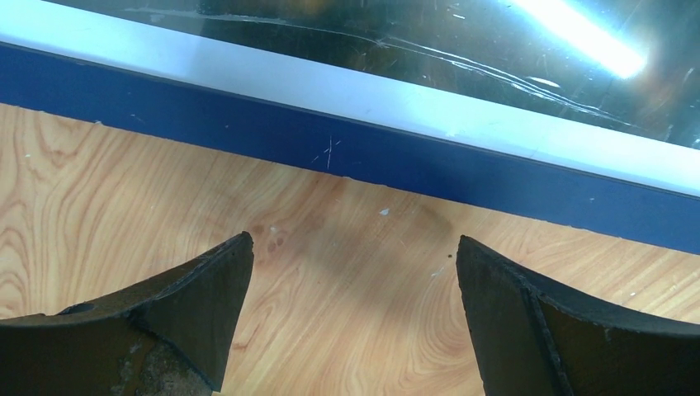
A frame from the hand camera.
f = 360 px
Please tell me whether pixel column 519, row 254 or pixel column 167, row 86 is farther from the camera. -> Pixel column 519, row 254.
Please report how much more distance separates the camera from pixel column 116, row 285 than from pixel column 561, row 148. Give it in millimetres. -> 63 mm.
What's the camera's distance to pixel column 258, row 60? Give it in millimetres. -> 118 mm.
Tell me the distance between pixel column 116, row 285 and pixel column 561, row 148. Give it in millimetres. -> 216 mm.
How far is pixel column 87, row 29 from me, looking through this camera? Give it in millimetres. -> 120 mm.
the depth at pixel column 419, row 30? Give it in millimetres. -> 112 mm.
